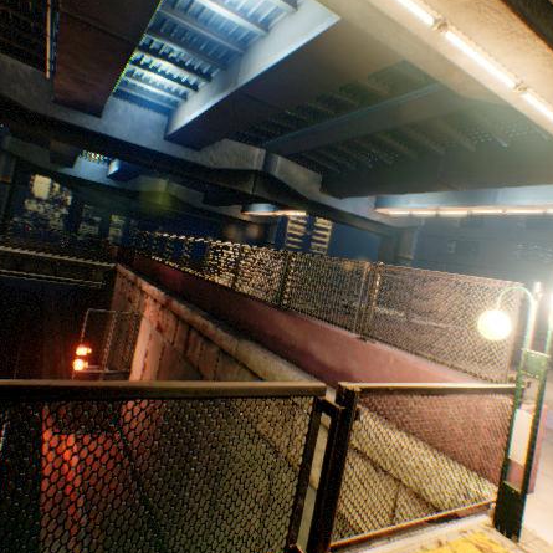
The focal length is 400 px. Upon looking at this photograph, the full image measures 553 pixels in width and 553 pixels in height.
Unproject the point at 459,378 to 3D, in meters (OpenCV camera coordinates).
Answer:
(2.24, 1.23, 4.77)

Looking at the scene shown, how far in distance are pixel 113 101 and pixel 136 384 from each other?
76.5ft

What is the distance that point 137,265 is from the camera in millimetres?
21501

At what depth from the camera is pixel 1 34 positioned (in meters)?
17.6

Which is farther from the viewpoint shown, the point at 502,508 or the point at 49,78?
the point at 49,78

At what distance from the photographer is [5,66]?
19257 millimetres

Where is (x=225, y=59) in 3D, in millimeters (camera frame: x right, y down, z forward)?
(-1941, -8496, 15137)

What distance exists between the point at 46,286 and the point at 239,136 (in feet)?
122

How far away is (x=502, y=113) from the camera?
14671 mm

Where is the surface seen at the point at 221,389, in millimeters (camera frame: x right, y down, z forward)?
(-294, 620, 2294)

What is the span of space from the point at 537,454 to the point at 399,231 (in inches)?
1265

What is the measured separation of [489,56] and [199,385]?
7.42m

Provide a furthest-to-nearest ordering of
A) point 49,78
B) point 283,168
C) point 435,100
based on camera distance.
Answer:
point 283,168 → point 49,78 → point 435,100

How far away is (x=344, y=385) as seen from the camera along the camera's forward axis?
2731 mm

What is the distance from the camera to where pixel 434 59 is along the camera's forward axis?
7952mm

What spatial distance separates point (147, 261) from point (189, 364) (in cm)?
918

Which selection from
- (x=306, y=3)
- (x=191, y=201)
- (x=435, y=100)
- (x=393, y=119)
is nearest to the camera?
(x=306, y=3)

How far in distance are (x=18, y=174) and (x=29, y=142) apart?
3670mm

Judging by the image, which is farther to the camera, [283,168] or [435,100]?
[283,168]

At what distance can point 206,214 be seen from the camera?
5314 cm

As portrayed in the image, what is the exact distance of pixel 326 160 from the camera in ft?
86.2

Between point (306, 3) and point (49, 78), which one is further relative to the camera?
point (49, 78)

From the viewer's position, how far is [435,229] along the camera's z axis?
1752 inches
